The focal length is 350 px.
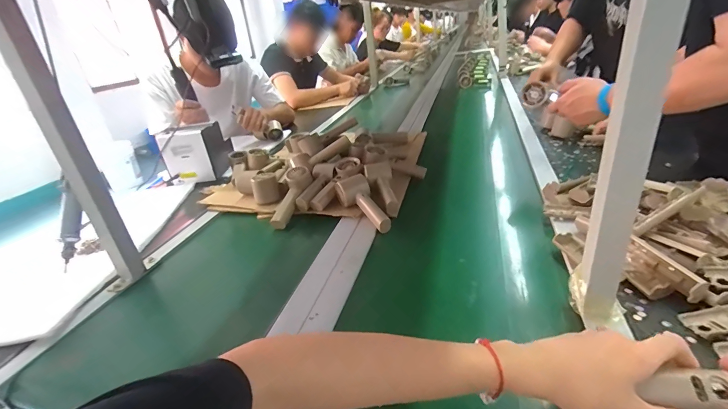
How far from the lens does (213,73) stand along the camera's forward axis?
117.0cm

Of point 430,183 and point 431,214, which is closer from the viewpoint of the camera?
point 431,214

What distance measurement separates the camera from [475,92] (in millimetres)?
1616

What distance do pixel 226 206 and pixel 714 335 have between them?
80.0cm

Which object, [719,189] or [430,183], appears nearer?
[719,189]

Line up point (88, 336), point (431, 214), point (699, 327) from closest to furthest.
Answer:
point (699, 327), point (88, 336), point (431, 214)

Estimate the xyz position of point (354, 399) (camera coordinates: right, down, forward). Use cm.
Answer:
(-0.8, 15.9, 28.3)

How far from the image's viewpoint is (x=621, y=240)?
14.32 inches

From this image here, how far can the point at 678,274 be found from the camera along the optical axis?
0.421m

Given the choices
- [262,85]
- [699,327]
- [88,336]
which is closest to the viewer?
[699,327]

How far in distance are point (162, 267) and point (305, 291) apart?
0.995 feet

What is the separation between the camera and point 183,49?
3.775 feet

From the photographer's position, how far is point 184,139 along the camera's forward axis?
0.873m

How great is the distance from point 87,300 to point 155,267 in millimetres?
110

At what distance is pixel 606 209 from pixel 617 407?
18.4cm

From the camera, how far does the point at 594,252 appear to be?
38.0cm

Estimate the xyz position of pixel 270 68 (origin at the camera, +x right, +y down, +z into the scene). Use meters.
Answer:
(-0.495, -0.722, 1.834)

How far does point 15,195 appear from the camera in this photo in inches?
78.00

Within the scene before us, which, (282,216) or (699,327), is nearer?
(699,327)

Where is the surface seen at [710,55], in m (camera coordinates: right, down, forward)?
(0.488, -0.209, 0.488)

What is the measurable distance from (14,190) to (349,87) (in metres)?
2.000

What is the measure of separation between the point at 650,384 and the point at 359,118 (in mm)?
1437

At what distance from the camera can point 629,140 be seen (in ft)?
1.057
